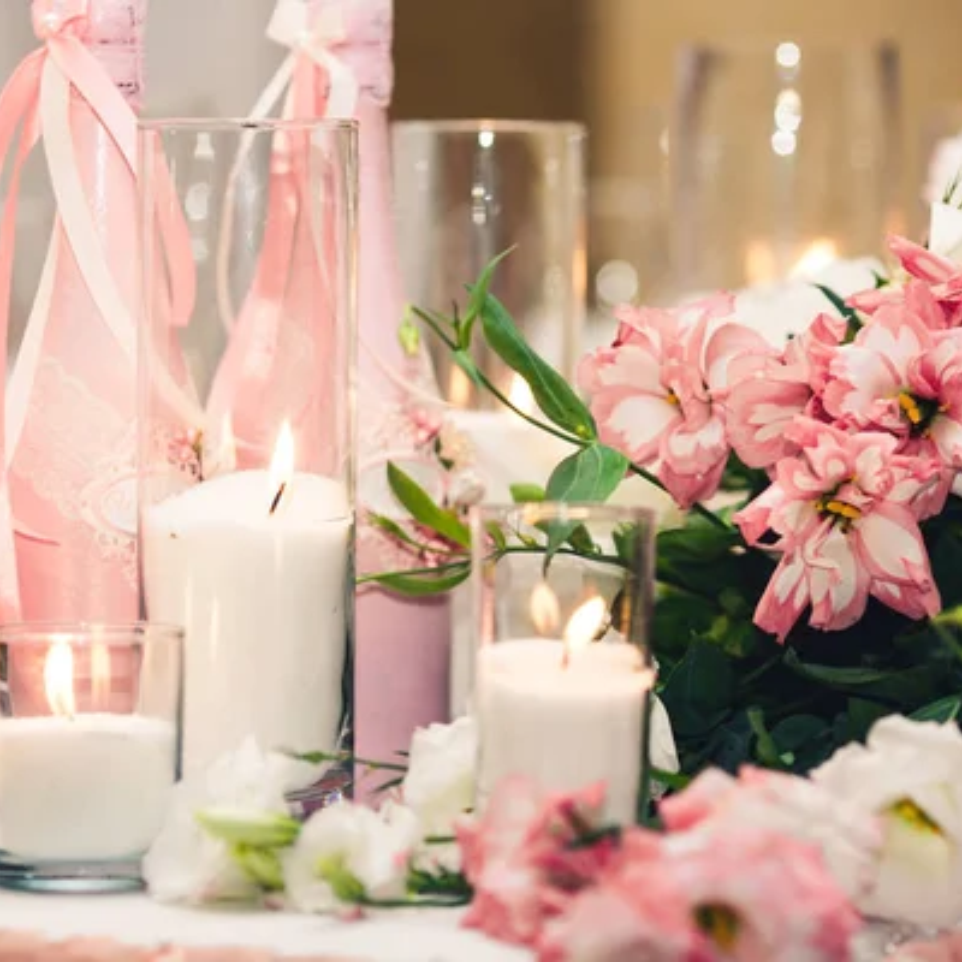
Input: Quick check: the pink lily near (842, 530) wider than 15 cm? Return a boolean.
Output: false
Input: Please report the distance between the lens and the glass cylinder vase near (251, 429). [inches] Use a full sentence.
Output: Measured from the camera, the glass cylinder vase near (251, 429) is 51.4 in away.
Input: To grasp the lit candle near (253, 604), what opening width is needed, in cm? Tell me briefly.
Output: Measured across, the lit candle near (253, 604) comes to 7.8 cm.
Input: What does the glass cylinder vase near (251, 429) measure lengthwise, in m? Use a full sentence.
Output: The longest side of the glass cylinder vase near (251, 429) is approximately 0.264 m.
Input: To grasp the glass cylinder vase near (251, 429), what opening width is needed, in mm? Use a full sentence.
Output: A gripper closing on the glass cylinder vase near (251, 429) needs an opening of about 83 mm.
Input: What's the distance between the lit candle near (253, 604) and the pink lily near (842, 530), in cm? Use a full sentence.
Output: The lit candle near (253, 604) and the pink lily near (842, 530) are 23.2 cm apart.
